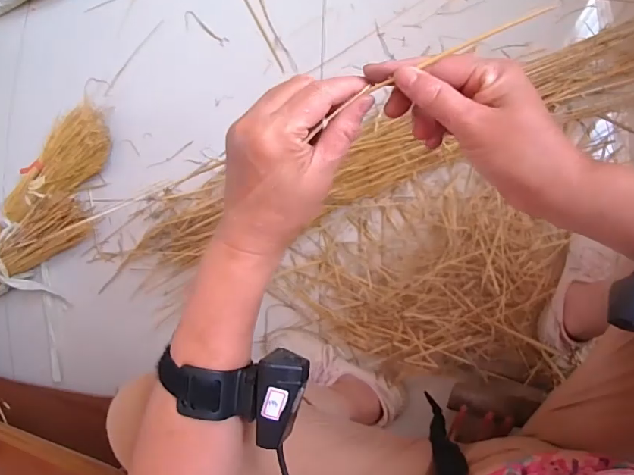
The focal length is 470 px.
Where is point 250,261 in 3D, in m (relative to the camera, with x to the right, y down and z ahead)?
(-0.042, 0.015, 0.295)

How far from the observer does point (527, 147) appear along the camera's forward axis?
0.233 metres

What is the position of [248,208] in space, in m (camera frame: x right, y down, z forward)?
(-0.041, -0.017, 0.278)

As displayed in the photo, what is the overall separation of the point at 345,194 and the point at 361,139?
8.8 cm

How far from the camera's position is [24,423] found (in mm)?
858

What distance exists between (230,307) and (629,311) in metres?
0.246

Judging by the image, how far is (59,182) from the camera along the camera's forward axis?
0.820m

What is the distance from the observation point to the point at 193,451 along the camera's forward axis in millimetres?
287

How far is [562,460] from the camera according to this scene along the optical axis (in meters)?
0.347

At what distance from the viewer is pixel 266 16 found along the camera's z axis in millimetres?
768

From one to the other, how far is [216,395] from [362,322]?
17.12 inches

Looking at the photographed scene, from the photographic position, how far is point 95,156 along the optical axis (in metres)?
0.811

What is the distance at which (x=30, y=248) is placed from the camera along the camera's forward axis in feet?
2.678

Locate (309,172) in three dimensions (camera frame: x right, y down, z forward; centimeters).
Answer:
(-0.5, -3.9, 28.1)

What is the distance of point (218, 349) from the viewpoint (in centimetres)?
29.4
